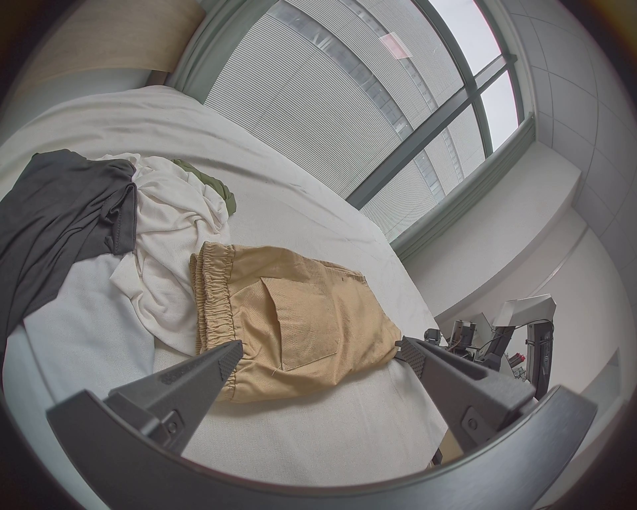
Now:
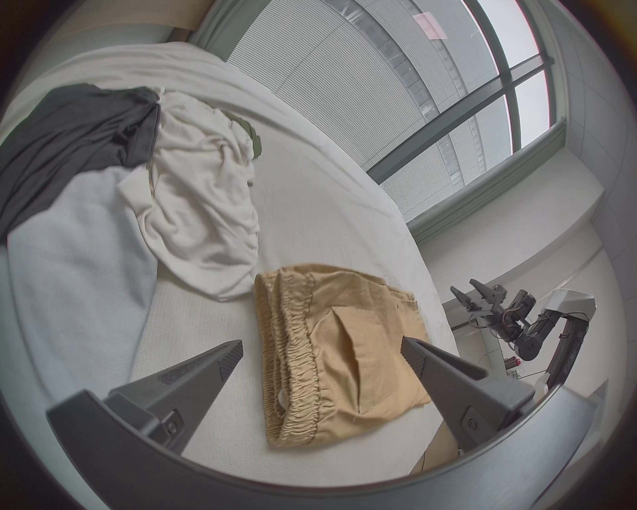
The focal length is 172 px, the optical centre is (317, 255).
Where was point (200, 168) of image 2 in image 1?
[177, 249]
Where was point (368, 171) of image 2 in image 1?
[348, 198]
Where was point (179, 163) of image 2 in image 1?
[159, 248]
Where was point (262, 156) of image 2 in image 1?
[237, 212]
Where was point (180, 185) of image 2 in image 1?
[163, 268]
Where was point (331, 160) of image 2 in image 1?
[307, 198]
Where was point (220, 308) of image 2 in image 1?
hidden
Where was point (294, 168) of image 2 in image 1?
[269, 218]
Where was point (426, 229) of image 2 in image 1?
[410, 245]
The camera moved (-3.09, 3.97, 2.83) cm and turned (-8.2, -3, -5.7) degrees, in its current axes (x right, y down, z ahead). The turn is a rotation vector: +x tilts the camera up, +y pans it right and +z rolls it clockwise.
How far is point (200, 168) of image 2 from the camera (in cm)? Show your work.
Same point in image 1: (177, 249)
Lens distortion: too large to triangulate
Estimated depth: about 13.5 cm
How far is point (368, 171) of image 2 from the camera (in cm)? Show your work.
Same point in image 1: (348, 198)
Lens distortion: too large to triangulate
Estimated depth: about 135.2 cm
